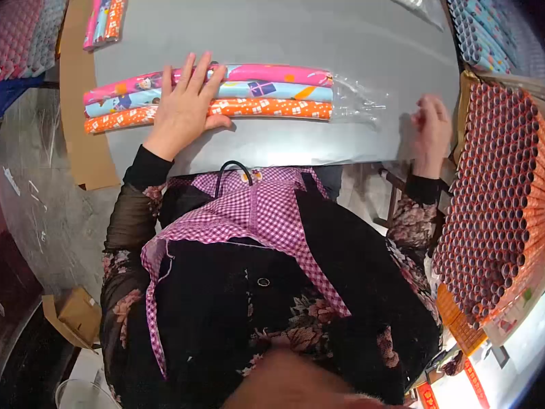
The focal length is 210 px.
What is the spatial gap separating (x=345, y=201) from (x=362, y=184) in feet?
0.410

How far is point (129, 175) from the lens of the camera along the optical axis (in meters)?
0.276

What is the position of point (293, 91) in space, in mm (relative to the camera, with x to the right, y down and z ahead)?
(36, -183, 305)

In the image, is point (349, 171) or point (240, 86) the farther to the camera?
point (349, 171)

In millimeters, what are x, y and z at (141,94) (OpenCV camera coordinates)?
(-218, -186, 267)

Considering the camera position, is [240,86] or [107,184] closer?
[240,86]

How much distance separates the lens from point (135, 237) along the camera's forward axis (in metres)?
0.270

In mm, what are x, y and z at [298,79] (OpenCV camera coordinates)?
(44, -203, 297)

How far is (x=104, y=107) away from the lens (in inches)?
10.11

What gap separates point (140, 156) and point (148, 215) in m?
0.093

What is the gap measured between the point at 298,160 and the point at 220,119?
6.51 inches

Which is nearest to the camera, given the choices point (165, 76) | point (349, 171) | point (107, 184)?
point (165, 76)

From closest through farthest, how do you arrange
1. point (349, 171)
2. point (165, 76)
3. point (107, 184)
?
point (165, 76) → point (107, 184) → point (349, 171)

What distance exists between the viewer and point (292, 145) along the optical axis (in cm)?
38.3

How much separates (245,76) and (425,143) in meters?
0.312

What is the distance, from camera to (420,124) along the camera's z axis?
0.912 feet

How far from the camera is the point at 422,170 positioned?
288mm

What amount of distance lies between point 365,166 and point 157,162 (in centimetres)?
90.8

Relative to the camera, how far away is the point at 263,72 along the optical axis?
0.943 ft

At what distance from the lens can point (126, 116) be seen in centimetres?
27.5

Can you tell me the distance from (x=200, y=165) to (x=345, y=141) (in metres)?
0.279

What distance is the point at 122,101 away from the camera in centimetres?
26.2

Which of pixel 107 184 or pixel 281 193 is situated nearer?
pixel 281 193
